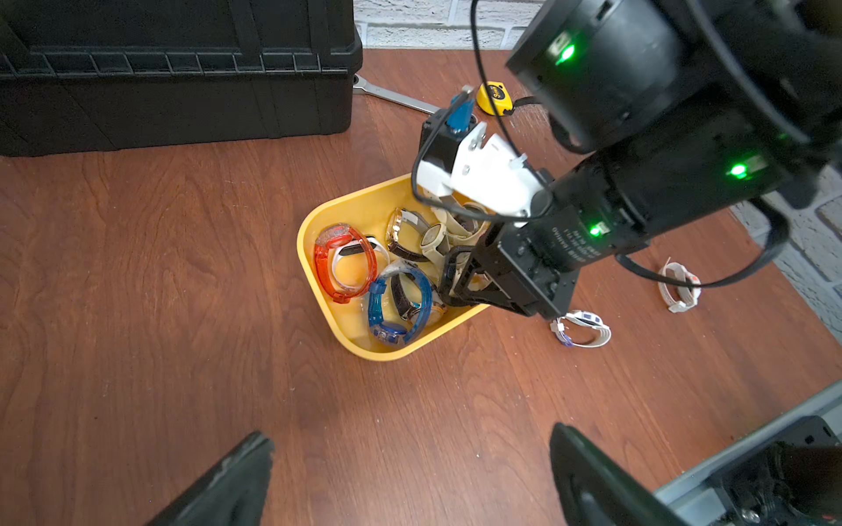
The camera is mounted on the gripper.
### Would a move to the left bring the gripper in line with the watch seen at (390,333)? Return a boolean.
True

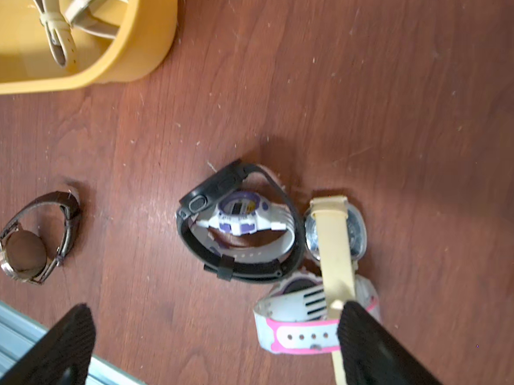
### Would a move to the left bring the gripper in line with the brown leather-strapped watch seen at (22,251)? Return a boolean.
True

